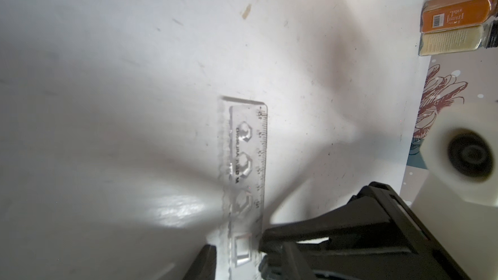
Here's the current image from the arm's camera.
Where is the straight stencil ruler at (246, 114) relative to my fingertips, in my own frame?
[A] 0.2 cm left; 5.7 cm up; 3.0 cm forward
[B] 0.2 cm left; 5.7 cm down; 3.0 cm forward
A

